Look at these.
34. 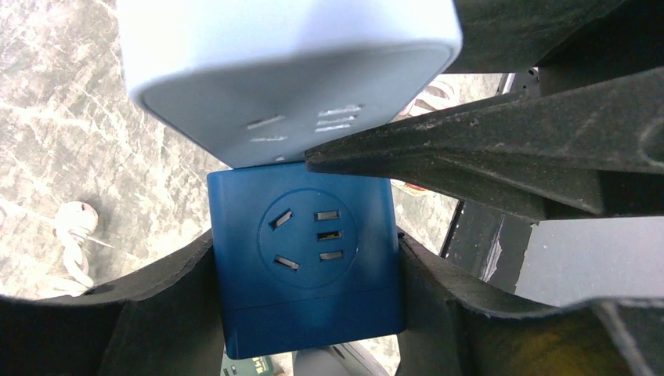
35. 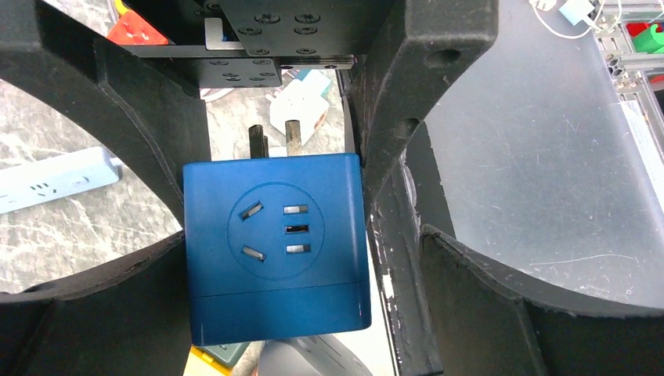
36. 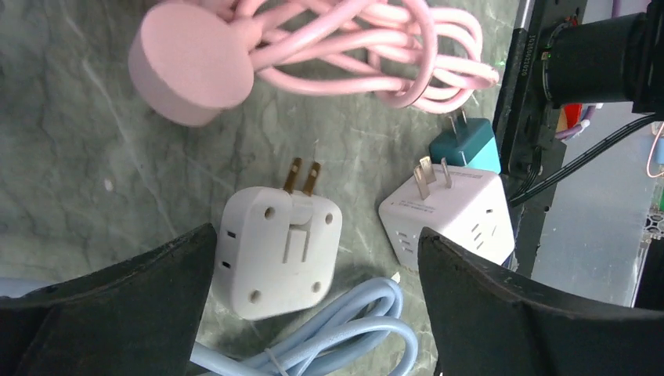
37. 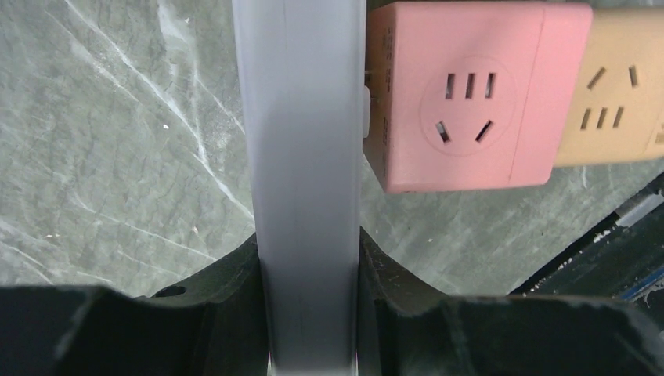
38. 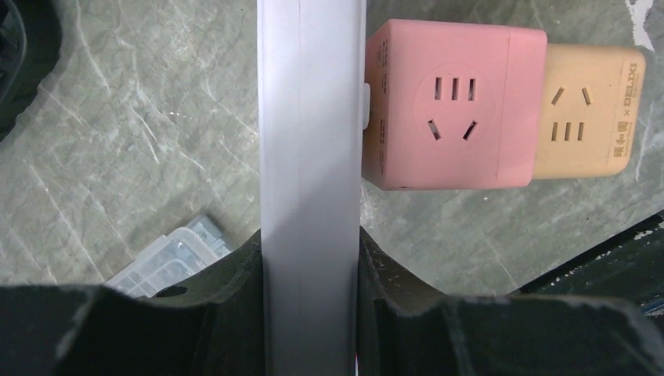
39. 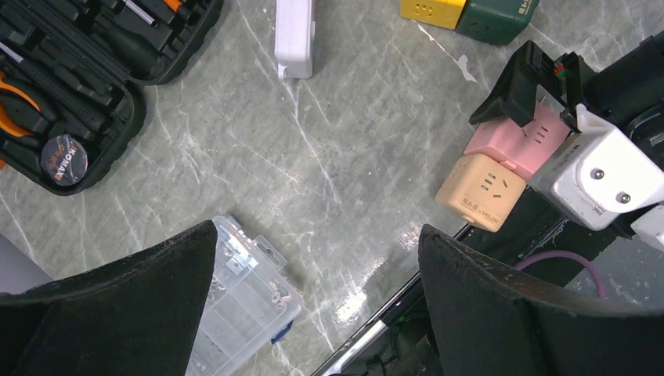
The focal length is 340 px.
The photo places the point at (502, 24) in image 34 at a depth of 8.4 centimeters.
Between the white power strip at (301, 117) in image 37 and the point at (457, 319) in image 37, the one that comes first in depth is the point at (457, 319) in image 37.
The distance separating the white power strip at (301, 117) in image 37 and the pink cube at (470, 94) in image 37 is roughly 5.6 centimeters.
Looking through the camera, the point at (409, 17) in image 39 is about 35.2 centimeters away.
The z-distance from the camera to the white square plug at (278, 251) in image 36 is 15.3 centimeters.
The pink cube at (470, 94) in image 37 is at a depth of 10.5 centimeters.
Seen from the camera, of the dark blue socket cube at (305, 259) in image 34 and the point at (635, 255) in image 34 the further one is the point at (635, 255) in image 34.
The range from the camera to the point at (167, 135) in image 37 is 17.3 centimeters.
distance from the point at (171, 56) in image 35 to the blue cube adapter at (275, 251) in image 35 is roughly 7.3 centimeters
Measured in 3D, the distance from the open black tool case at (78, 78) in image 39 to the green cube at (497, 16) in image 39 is 42.2 centimeters.
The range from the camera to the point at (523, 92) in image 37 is 10.5 centimeters.
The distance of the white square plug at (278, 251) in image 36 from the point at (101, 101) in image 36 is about 9.2 centimeters.
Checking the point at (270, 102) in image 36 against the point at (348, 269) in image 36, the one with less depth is the point at (270, 102) in image 36.
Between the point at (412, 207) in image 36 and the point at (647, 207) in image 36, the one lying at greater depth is the point at (647, 207) in image 36.
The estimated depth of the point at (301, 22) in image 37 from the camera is 7.5 centimeters.
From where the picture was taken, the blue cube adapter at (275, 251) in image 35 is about 10.6 centimeters away.
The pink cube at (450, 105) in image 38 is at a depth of 12.0 centimeters.
